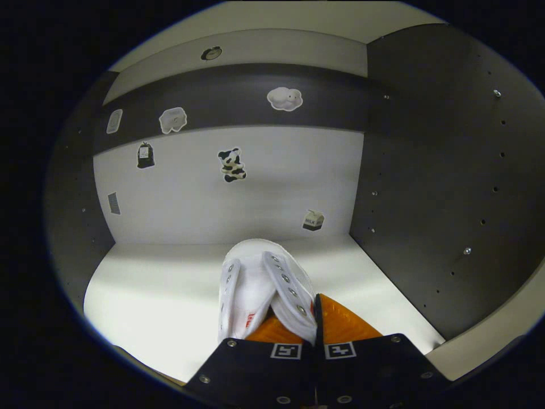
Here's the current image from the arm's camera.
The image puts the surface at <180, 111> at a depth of 20 cm.
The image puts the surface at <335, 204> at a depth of 29 cm.
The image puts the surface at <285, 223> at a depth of 30 cm.
